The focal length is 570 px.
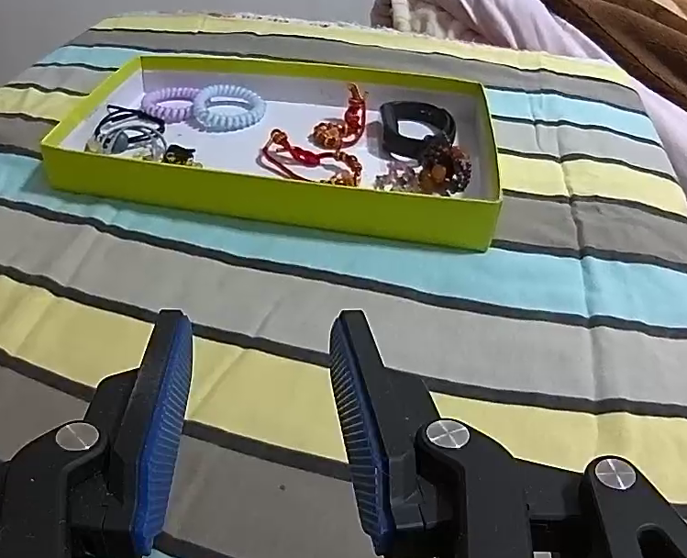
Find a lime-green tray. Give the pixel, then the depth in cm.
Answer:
(261, 214), 31.6 cm

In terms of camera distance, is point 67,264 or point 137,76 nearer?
point 67,264

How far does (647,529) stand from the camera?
67mm

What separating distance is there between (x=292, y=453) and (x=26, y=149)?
0.300 meters

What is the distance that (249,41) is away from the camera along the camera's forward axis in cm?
51.0

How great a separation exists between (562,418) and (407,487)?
7.17 inches

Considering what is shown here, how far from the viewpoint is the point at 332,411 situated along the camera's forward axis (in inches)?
9.29

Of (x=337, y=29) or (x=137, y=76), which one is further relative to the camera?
(x=337, y=29)

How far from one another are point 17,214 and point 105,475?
0.970 feet

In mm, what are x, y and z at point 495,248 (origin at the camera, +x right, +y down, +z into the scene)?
(87, -15, 314)

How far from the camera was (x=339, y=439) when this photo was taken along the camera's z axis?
22.7 centimetres

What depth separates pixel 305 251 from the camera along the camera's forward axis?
0.305 m

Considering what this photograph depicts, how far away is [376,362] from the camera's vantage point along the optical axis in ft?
0.349

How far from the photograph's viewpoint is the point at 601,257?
1.007 feet

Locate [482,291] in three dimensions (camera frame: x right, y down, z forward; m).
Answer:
(0.073, 0.008, 0.291)

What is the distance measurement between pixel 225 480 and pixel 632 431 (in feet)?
0.583

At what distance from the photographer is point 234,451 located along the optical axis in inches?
8.58

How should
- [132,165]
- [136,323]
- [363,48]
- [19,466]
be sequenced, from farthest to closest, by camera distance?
[363,48]
[132,165]
[136,323]
[19,466]
